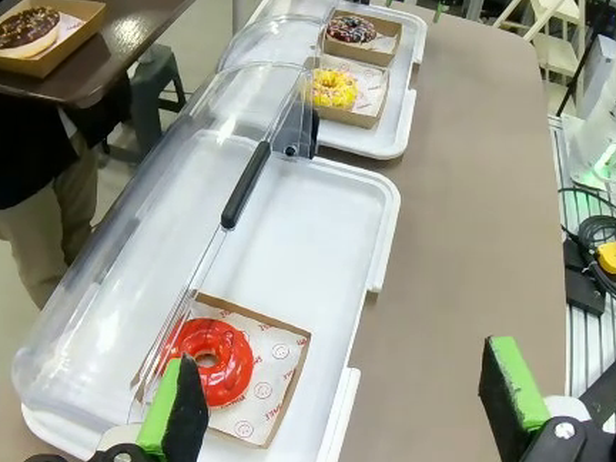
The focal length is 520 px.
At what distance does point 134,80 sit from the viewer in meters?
1.58

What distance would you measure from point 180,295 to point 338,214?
0.34 metres

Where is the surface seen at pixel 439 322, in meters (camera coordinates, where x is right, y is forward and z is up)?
(0.152, 0.578, -0.107)

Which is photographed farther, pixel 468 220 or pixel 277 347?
pixel 468 220

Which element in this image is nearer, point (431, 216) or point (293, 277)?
point (293, 277)

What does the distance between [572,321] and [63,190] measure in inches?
40.31

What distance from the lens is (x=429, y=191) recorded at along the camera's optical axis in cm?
70.7

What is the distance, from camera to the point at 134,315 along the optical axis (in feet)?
1.15

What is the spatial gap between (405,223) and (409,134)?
18.3 cm

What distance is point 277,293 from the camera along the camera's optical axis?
0.57 metres

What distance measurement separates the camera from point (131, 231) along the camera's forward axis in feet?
1.36

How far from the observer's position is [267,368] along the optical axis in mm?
512

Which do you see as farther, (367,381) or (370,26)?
(370,26)

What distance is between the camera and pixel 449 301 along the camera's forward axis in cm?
59.7

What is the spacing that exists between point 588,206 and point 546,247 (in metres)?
0.36

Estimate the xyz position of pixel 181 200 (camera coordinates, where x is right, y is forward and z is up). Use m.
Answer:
(-0.106, 0.424, 0.025)

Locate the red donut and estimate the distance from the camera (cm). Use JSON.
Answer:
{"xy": [213, 360], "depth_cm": 49.2}

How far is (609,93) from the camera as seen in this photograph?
0.90 metres
